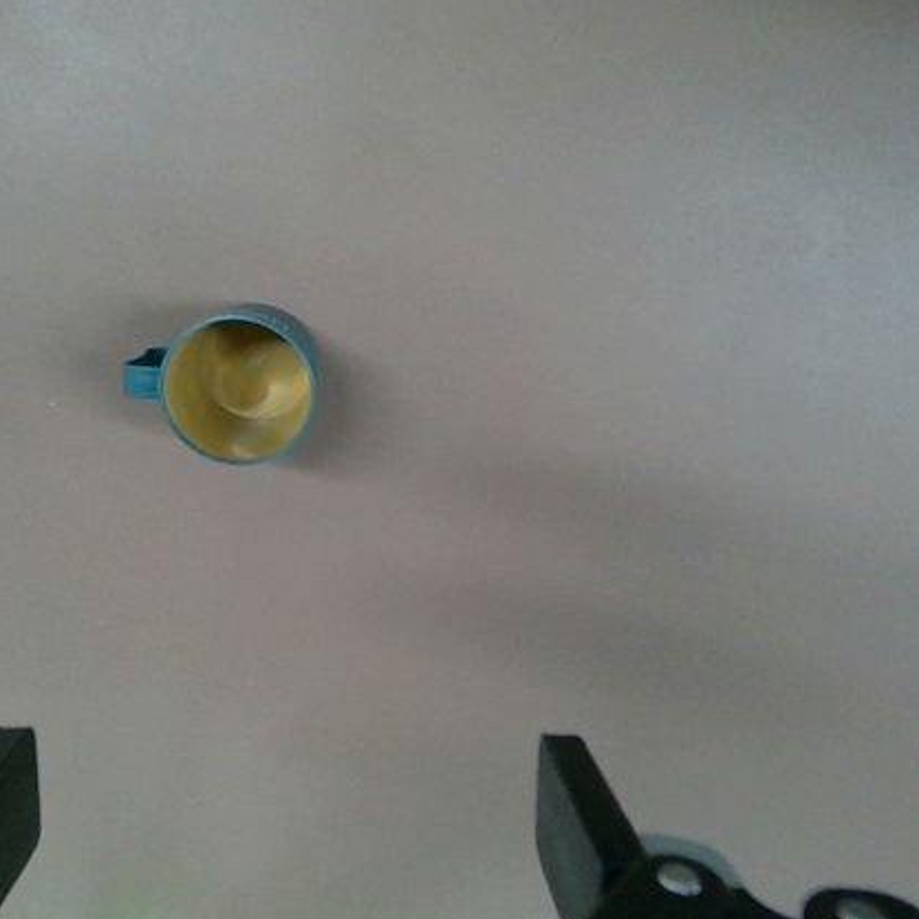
Which edge of the image, right or left, is the gripper closer to than the handle is? Answer: right
From the camera's view, is it false that the cup is to the left of the gripper? Answer: no
Would you need to add to the cup's x-coordinate to reach the centre's x? Answer: yes
